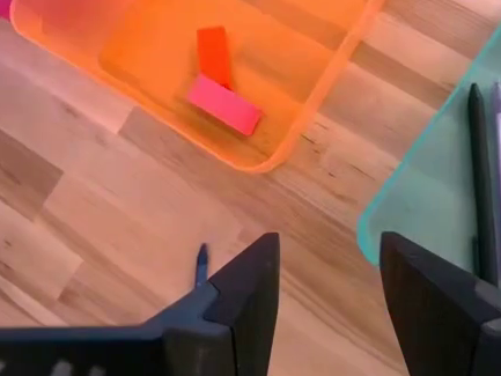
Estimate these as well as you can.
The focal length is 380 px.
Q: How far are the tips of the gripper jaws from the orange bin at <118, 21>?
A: The fingertips are 27.4 cm from the orange bin at <118, 21>.
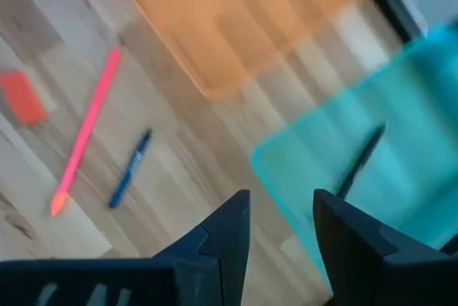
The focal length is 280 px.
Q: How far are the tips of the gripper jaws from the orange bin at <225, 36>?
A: The fingertips are 25.1 cm from the orange bin at <225, 36>.
